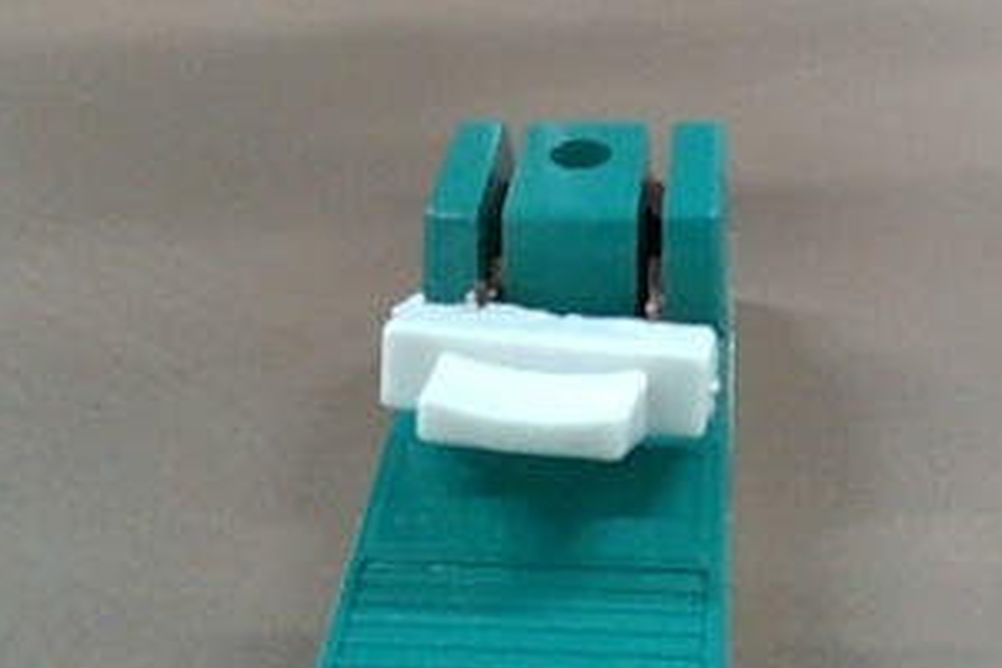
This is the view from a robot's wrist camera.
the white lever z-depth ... 154 millimetres.
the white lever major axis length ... 41 millimetres.
